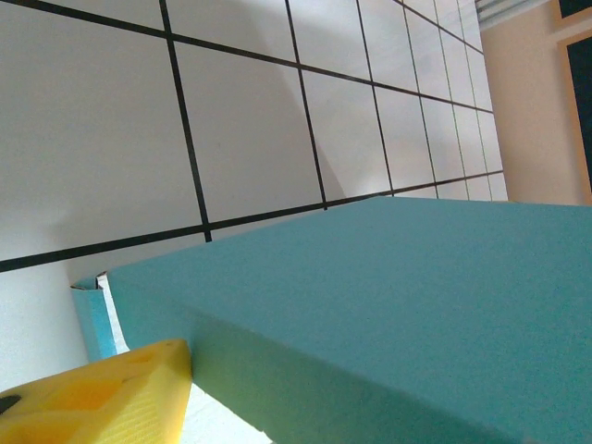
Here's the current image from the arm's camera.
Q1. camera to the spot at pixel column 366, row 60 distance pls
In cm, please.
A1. 32.7

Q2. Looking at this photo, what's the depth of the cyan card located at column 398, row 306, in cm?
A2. 8.2

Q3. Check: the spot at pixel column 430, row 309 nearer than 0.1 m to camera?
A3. yes

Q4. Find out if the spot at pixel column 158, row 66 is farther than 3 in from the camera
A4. yes

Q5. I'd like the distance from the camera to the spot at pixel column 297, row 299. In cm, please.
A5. 9.1

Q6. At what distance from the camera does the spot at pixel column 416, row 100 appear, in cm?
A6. 39.5

